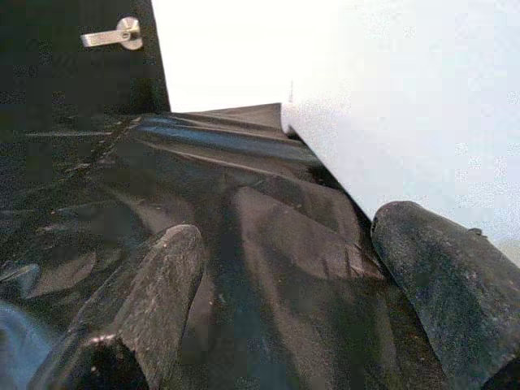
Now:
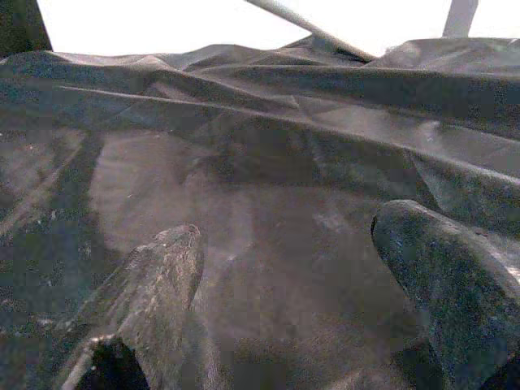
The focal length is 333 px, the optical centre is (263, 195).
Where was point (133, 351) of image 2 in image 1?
on the gripper
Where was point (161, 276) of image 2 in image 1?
on the gripper
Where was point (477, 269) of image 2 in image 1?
on the gripper
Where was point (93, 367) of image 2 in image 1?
on the gripper
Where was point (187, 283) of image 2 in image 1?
on the gripper
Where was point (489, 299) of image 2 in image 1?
on the gripper
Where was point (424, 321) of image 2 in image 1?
on the gripper
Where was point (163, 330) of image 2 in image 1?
on the gripper
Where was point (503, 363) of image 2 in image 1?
on the gripper
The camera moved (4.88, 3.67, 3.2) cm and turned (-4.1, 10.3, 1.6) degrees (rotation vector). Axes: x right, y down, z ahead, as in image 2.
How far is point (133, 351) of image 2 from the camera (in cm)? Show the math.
Match in image 1: it moves with the camera, so can't triangulate
Depth by eye: about 5.9 cm
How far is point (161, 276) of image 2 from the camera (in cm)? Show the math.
Match in image 1: it moves with the camera, so can't triangulate
Depth by eye: about 6.9 cm
